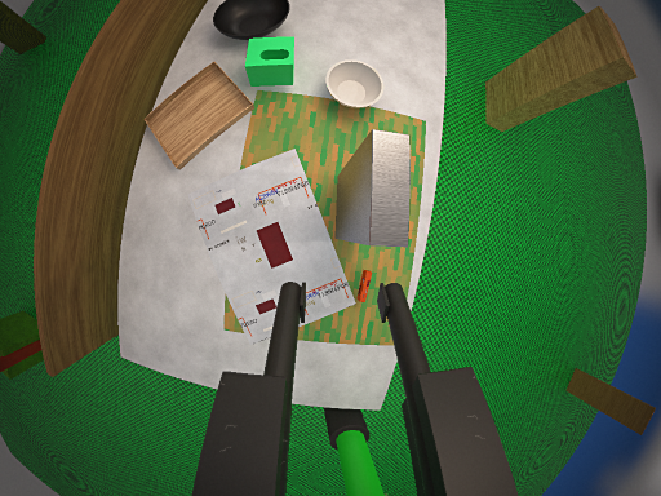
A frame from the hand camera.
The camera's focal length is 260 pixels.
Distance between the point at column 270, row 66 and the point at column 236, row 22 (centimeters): 21.5 centimeters
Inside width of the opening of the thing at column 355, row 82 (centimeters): 9.6 centimeters
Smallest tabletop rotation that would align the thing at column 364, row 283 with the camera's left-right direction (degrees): 78°
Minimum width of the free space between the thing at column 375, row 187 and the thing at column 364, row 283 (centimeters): 5.5 centimeters
